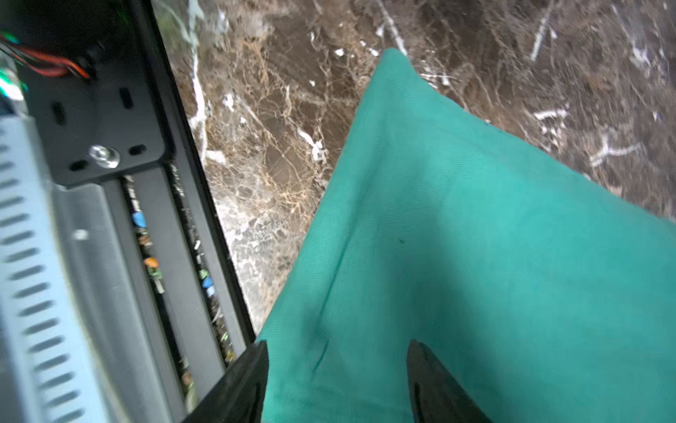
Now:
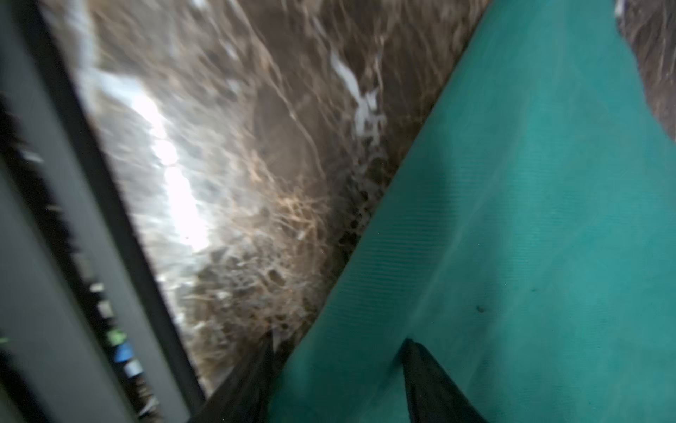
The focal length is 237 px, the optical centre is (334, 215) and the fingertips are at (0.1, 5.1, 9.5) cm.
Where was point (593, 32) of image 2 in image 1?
[417, 96]
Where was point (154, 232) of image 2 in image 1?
[224, 213]
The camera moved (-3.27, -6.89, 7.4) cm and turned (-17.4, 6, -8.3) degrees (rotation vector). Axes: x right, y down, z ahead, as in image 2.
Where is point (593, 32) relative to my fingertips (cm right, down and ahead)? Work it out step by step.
Match in image 1: (417, 96)
Lens distortion: small
Corrected for the turn = (417, 96) rotated by (17.4, -6, 8.3) degrees = (430, 9)
Parallax in x = 430 − 593 = -163 px
Pixels from centre = 430 − 334 = 96 px
Depth = (focal length × move right − pixels from centre × move ahead) / parallax = (237 × (-3.27) − 96 × 7.4) / (-163) = (-774.99 − 710.4) / (-163) = -1485.39 / (-163) = 9.1 cm
Right of the camera ≈ 10.0 cm
Down from the camera ≈ -6.6 cm
Offset = (right, down, depth) − fingertips = (10.0, -6.6, 9.1) − (0.1, 5.1, 9.5) = (9.9, -11.7, -0.4) cm
Between the fingers? no
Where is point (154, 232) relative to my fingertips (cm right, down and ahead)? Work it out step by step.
Match in image 1: (224, 213)
Lens distortion: small
Corrected for the turn = (224, 213) rotated by (17.4, -6, 8.3) degrees = (191, 116)
Parallax in y = 116 − 232 = -116 px
Pixels from centre = 116 − 215 = -99 px
Depth = (focal length × move down − pixels from centre × move ahead) / parallax = (237 × (-6.89) − (-99) × 7.4) / (-116) = (-1632.93 − (-732.6)) / (-116) = -900.33 / (-116) = 7.8 cm
Right of the camera = (x − centre x) × depth / focal length = (154 − 334) × 7.8 / 237 = -5.9 cm
Down from the camera = (y − centre y) × depth / focal length = (232 − 215) × 7.8 / 237 = 0.6 cm
Offset = (right, down, depth) − fingertips = (-5.9, 0.6, 7.8) − (0.1, 5.1, 9.5) = (-6.0, -4.5, -1.7) cm
Between the fingers? no
